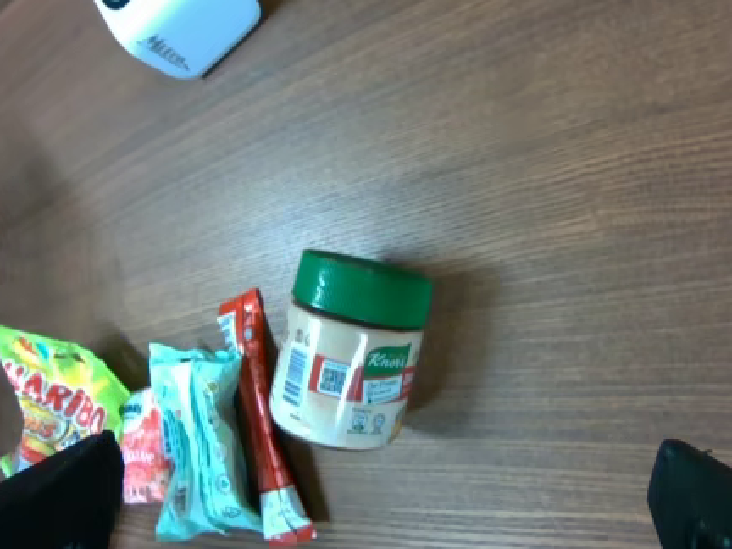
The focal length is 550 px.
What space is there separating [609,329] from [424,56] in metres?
0.172

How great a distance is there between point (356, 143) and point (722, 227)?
19.2cm

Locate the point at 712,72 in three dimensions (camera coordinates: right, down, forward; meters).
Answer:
(0.144, -0.084, 0.219)

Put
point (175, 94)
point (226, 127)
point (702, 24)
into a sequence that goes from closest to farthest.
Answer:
point (702, 24) < point (226, 127) < point (175, 94)

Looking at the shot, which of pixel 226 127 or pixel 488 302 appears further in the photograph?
pixel 226 127

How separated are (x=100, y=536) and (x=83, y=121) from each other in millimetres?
482

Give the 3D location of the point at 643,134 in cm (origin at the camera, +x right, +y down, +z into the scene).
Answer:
(12.1, -6.1, 23.3)

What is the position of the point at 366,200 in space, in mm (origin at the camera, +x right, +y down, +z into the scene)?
(1, -42, 314)

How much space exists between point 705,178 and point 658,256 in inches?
1.45

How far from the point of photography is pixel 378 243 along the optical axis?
0.308m

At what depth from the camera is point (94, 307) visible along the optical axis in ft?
1.529

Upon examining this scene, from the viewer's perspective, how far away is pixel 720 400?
21.4cm

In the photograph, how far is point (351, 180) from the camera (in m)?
0.321

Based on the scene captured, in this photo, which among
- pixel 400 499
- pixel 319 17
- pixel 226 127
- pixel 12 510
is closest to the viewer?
pixel 12 510

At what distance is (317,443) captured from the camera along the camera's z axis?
9.82 inches

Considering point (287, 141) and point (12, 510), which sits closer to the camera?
point (12, 510)

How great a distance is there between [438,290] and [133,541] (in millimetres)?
318

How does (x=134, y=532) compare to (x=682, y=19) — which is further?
(x=134, y=532)

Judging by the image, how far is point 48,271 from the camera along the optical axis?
1.679ft

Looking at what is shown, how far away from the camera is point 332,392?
0.243 meters

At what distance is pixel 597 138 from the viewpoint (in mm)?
244

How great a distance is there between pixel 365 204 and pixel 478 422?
134 millimetres

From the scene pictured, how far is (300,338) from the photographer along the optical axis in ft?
0.817
